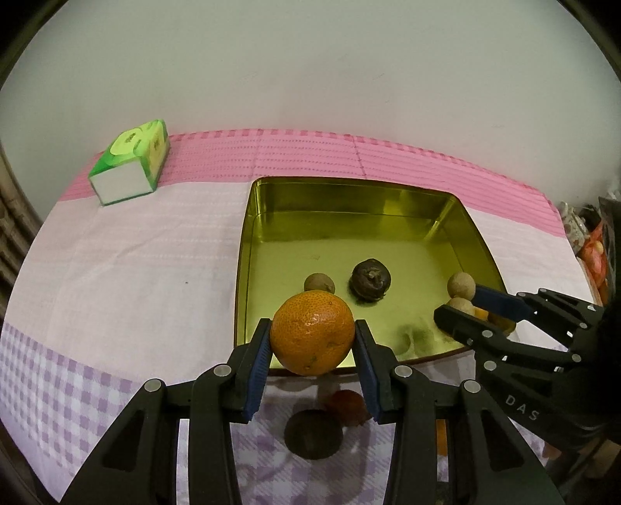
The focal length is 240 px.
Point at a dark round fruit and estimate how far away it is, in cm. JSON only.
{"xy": [313, 434], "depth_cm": 12.2}
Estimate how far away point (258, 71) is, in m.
0.288
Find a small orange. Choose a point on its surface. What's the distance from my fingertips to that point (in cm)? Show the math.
Where the fingertips would meet: at (309, 324), depth ≈ 13.1 cm
Small orange: at (311, 333), depth ≈ 9.7 cm
Forward = object depth − fingertip depth = 9.7 − 13.1 = -3.4 cm
Right of the fingertips ≈ 0.1 cm
Down from the fingertips ≈ -0.5 cm
Straight-line distance = √(forward² + right² + down²) = √((-3.4)² + 0.1² + (-0.5)²) = 3.4 cm
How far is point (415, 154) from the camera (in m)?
0.381
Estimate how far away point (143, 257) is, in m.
0.211
